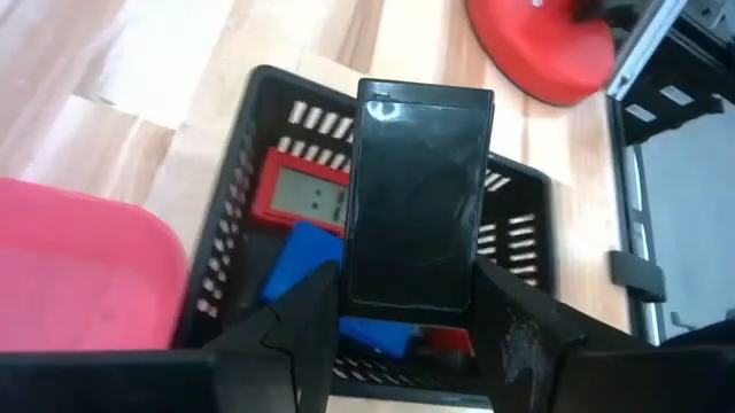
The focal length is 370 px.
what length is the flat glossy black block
Around 5.9 cm long.
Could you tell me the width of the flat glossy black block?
Best guess: 3.2 cm.
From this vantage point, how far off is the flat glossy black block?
The depth is 9.1 cm.
